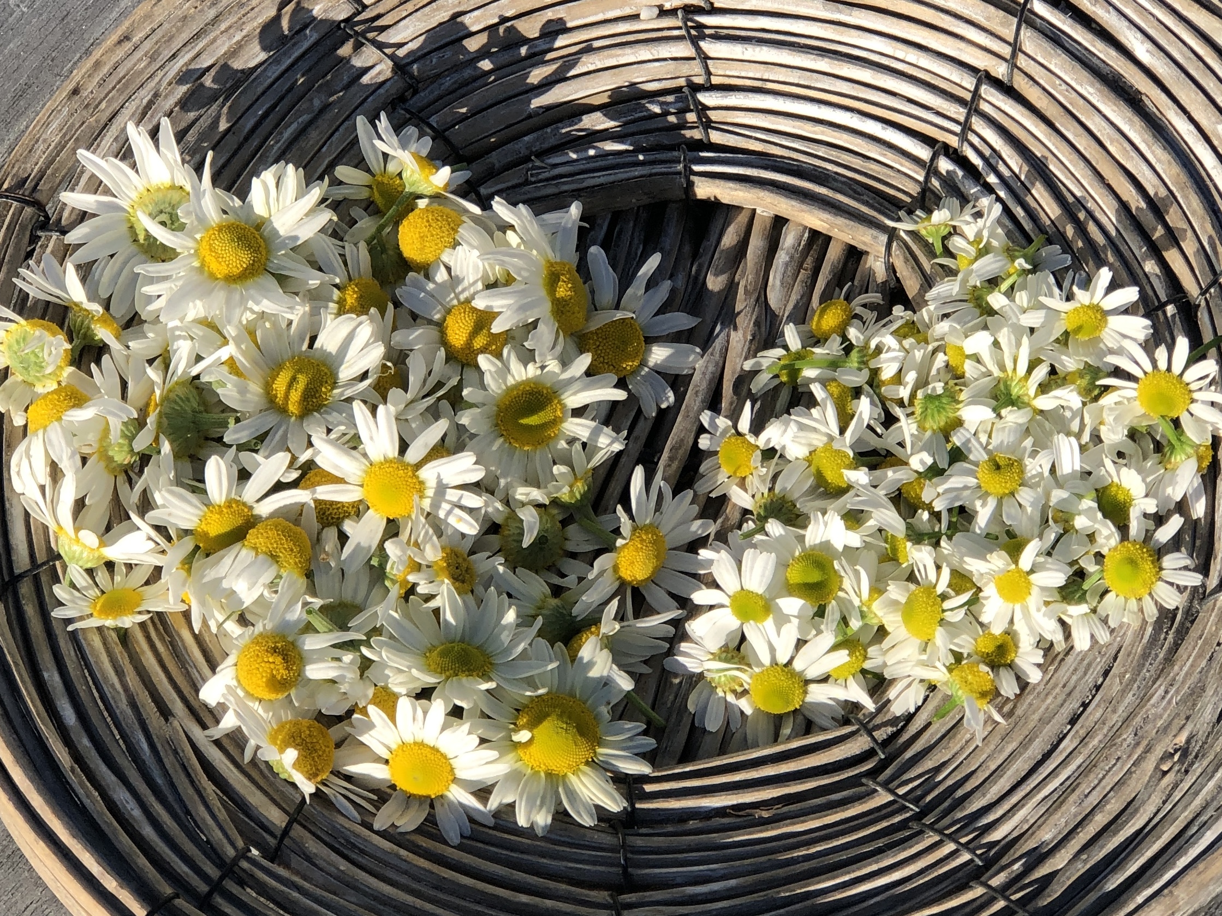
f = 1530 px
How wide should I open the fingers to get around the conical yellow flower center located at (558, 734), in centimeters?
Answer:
1.4 centimeters
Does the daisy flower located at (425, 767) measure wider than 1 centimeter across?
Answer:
yes
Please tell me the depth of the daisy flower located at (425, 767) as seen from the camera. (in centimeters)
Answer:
24.5 centimeters
